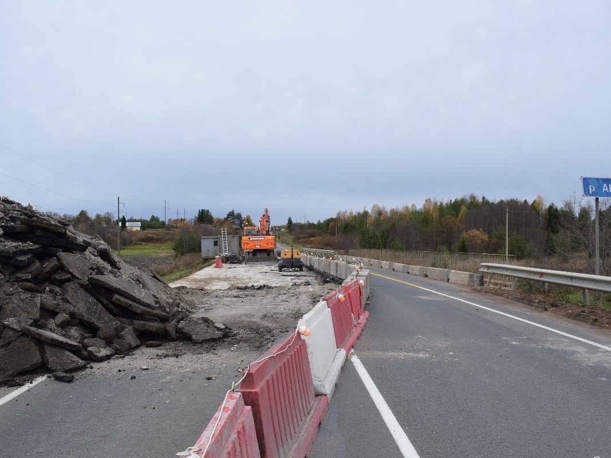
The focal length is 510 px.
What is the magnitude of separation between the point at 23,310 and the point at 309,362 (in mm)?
5492

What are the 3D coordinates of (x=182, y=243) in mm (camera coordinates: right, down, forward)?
(-18259, 2104, 76035)

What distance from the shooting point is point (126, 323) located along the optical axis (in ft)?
32.6

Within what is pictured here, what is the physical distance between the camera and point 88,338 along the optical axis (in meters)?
8.85

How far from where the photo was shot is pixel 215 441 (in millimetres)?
2768

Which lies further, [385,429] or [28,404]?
[28,404]

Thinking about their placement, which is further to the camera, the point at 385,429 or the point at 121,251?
the point at 121,251

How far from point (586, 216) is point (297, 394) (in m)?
23.6

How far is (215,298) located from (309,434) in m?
14.6

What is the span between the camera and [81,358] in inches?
322

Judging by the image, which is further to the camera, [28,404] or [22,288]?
[22,288]

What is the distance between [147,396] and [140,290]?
15.4 ft

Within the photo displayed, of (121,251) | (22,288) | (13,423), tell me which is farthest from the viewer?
(121,251)

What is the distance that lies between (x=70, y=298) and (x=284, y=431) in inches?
272

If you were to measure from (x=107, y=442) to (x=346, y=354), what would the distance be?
4306 mm

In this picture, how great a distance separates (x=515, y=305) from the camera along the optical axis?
612 inches

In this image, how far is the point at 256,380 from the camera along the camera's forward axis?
3.77 metres

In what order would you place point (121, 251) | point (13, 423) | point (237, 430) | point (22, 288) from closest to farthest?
point (237, 430) < point (13, 423) < point (22, 288) < point (121, 251)

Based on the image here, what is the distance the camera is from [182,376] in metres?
7.47

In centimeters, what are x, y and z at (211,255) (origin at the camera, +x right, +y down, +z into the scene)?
(-1064, 294, 5741)

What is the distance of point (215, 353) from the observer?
9082mm

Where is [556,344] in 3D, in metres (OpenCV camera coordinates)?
(4.59, 2.11, 9.26)

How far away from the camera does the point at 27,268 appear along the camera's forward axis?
993cm
